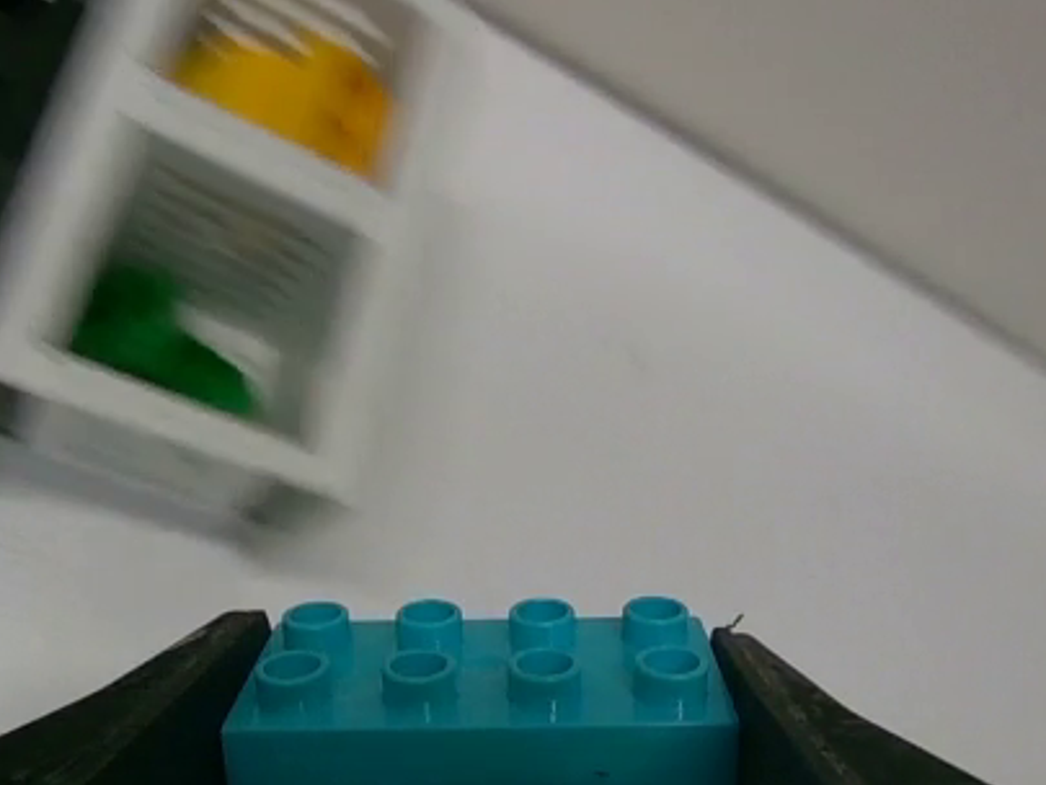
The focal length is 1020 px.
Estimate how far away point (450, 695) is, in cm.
12.8
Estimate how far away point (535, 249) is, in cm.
50.9
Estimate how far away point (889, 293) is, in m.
0.638
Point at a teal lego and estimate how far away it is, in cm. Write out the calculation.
Position in the image: (432, 732)
Endpoints: (225, 730), (734, 723)
Apparent size = √((734 - 225)² + (730 - 723)²) = 509 px
Physical size ≈ 6.2 cm
Depth = focal length · physical size / apparent size = 1020 · 6.2 / 509 = 12.4 cm
